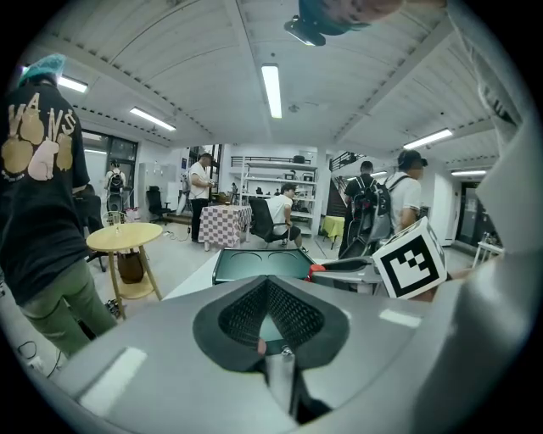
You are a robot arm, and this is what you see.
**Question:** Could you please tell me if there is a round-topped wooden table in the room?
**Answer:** Yes, there is.

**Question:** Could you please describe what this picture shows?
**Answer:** It is a fisheye view past a dark gripper into a bright white room where several people are standing or sitting among tables, chairs and shelves.

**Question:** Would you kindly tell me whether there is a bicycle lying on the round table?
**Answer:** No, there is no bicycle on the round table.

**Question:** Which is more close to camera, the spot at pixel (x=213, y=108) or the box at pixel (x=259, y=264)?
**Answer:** box at pixel (x=259, y=264)

